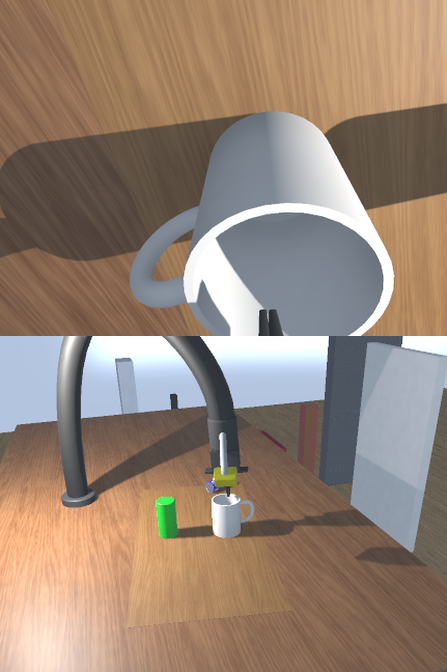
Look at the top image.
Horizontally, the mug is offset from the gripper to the right.
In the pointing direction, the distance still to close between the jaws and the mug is 0.060 m.
